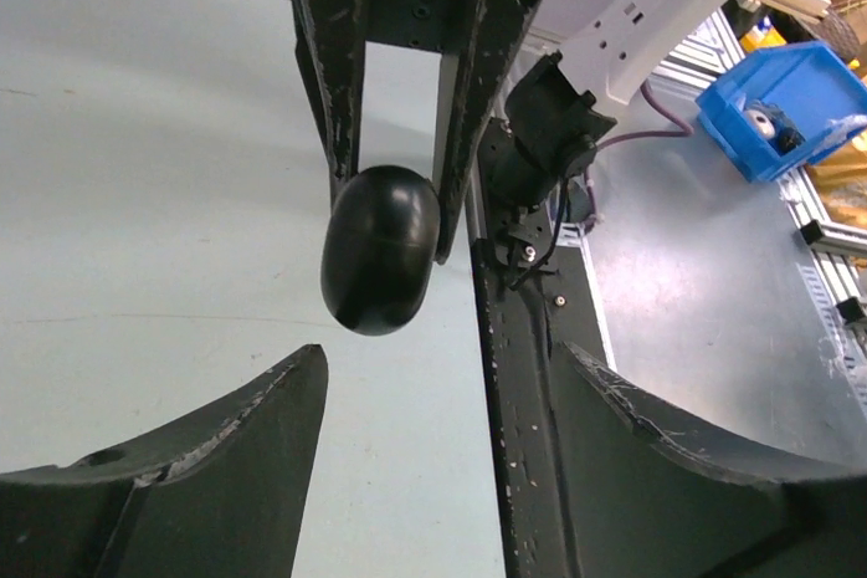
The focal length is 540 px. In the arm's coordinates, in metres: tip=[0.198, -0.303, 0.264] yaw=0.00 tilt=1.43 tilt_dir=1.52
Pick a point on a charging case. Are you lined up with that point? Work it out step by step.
Charging case: pixel (380, 249)
Where the gripper would land if it went straight down: (315, 506)
Error right in the image ≈ -0.026 m, after correcting for the viewing angle (in raw pixels, the point is right of the landing spot)
Error up in the image ≈ 0.003 m
Image right, in the arm's axes = (cos(yaw), sin(yaw)) = (cos(0.00), sin(0.00)) = (1.000, 0.000)
Image up, in the arm's axes = (-sin(yaw), cos(yaw)) = (0.000, 1.000)
Move = error right × image right + error up × image up = -0.026 × (1.000, 0.000) + 0.003 × (0.000, 1.000) = (-0.026, 0.003) m
Goal = tip + move = (0.198, -0.303) + (-0.026, 0.003) = (0.172, -0.300) m
Length of the move = √((-0.026)² + 0.003²) = 0.026 m
Lined up (within 0.02 m)? 0.026 ≥ 0.02, so no
